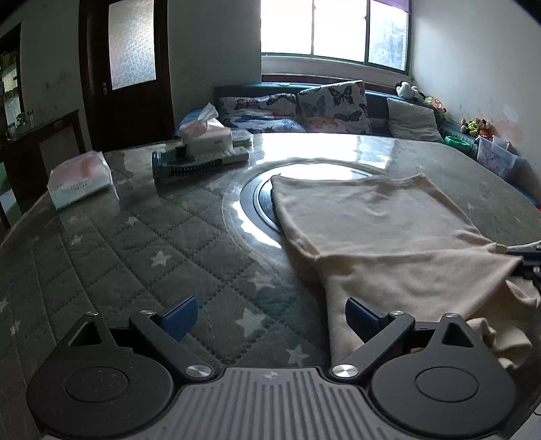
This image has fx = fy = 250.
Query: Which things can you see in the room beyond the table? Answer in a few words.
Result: A window, a door, a sofa and cushions
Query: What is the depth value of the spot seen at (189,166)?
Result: From where the picture was taken, the spot seen at (189,166) is about 0.381 m away.
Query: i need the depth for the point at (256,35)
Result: The distance from the camera to the point at (256,35) is 1.601 m.
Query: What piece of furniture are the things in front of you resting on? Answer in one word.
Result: Table
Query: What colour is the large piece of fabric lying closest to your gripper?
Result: White or cream
